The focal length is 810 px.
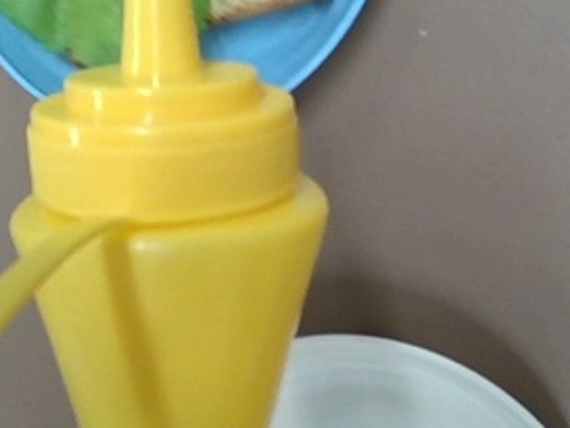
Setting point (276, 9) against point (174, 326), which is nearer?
point (174, 326)

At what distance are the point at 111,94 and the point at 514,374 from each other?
0.272 m

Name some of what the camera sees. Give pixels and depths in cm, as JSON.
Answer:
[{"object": "yellow bottle", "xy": [165, 328], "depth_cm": 9.9}]

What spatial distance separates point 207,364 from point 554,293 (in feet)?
0.812

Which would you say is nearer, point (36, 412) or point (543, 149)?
point (543, 149)

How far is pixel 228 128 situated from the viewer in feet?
0.319

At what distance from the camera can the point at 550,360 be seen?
1.070 feet

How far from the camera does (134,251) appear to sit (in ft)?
0.310

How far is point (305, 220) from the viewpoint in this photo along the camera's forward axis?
0.104 m

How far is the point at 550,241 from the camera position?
31.8cm

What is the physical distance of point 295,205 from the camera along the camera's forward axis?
4.12 inches

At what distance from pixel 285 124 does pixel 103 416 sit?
45mm

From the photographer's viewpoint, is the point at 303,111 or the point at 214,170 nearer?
the point at 214,170

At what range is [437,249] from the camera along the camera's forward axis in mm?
331

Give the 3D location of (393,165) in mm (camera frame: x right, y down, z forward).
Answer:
(44, -19, 330)

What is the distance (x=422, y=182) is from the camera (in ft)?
1.076

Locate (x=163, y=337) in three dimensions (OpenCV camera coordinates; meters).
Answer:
(-0.015, 0.015, 0.099)

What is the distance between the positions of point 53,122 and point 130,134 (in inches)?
0.43
